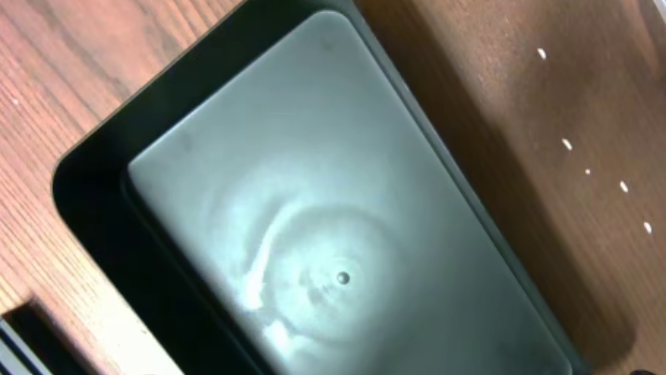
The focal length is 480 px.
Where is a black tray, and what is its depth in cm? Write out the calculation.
Position in the image: (271, 208)
Edges: (184, 372), (470, 188)
Apparent size = sqrt((470 - 184)^2 + (372 - 188)^2) = 340 px
Physical size: about 18.6 cm
Distance = focal length * physical size / apparent size = 480 * 18.6 / 340 = 26.3 cm
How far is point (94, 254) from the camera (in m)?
0.249
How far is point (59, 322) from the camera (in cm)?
31.5
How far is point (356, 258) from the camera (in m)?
0.271
